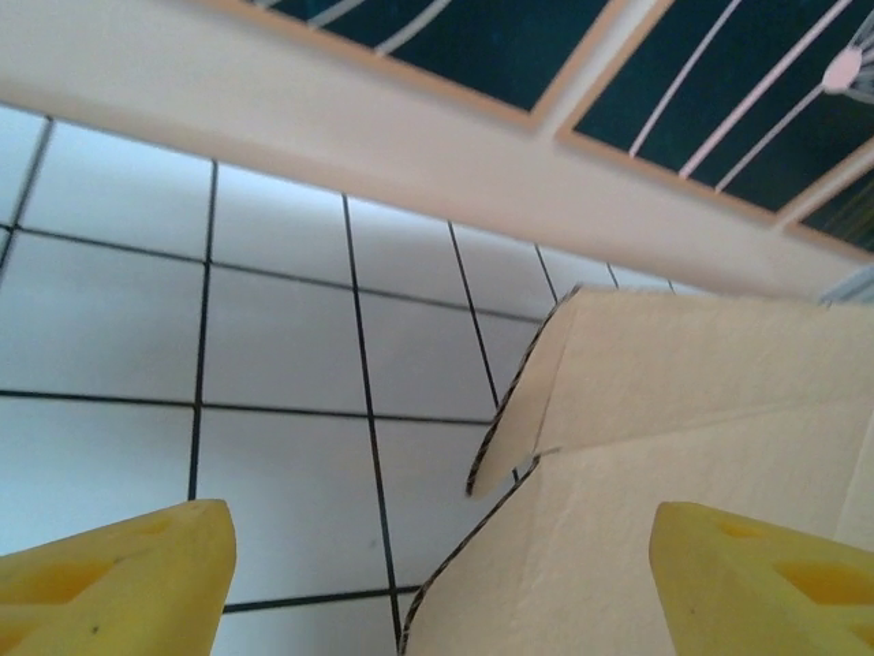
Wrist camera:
### Check: the cardboard at (x=647, y=399) lies to the left of the end effector? Answer yes or no.
No.

### How far must you still advance to be level with the cardboard at (x=647, y=399), in inches? Number only.
3.0

